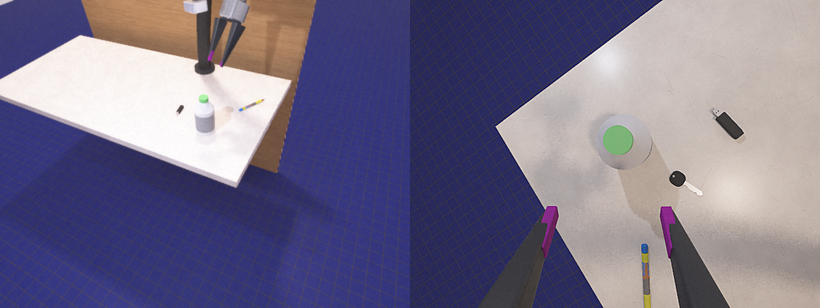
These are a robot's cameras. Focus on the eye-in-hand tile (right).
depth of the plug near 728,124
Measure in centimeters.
Estimated at 33.0 centimeters.
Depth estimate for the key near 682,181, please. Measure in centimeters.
Somewhere near 34.9 centimeters.
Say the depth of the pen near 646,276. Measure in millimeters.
Around 352 millimeters.
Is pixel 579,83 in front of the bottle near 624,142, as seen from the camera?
No.
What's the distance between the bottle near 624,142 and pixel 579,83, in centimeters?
They're about 19.3 centimeters apart.
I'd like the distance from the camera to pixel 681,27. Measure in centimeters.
It's about 35.2 centimeters away.
